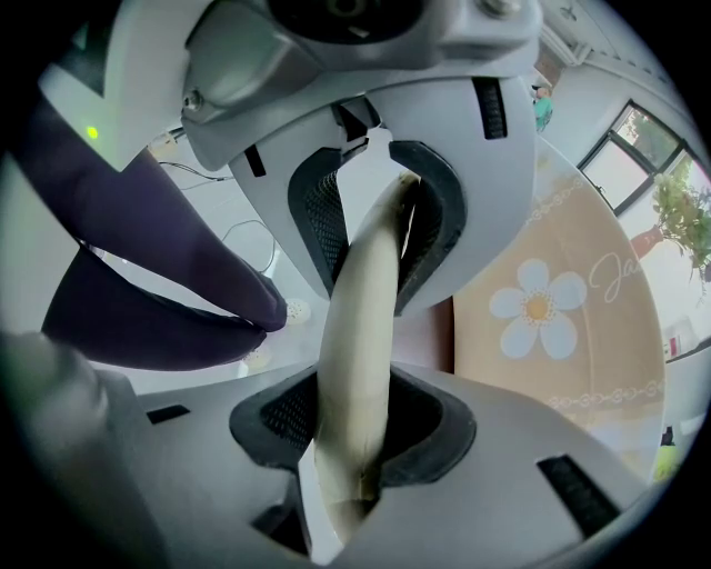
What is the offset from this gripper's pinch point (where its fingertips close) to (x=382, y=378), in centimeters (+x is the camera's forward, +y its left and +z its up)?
(-4.7, -1.7, 1.5)

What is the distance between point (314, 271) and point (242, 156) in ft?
0.260

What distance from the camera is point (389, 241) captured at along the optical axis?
0.253 ft

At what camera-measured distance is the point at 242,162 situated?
6.3 cm

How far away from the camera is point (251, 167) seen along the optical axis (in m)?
0.065

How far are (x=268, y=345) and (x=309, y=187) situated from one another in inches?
28.53

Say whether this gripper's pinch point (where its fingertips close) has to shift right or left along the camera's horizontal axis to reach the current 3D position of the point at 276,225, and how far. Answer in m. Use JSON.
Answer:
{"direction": "left", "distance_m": 0.041}

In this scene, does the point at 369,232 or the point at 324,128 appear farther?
the point at 369,232

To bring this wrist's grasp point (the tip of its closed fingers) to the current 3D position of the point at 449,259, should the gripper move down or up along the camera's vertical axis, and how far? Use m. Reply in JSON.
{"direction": "up", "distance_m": 0.065}

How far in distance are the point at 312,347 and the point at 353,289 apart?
0.659m

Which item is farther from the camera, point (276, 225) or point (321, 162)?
point (276, 225)

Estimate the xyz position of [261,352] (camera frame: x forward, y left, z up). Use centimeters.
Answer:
(60.3, 38.5, -29.4)

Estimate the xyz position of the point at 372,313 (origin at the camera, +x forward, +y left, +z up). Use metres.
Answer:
(0.067, -0.007, -0.013)

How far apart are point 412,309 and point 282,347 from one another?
2.242ft

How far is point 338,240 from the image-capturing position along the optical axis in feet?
0.357

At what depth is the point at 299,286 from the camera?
73.4cm

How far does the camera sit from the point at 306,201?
0.079 metres

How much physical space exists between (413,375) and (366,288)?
0.046 meters

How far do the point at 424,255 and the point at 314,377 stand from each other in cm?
8.3

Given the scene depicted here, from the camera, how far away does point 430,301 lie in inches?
4.25

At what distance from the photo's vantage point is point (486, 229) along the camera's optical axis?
65 mm

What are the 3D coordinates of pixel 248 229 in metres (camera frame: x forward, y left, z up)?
(0.840, 0.614, 0.295)

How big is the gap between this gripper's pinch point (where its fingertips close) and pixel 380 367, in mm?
53

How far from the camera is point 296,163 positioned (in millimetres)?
63
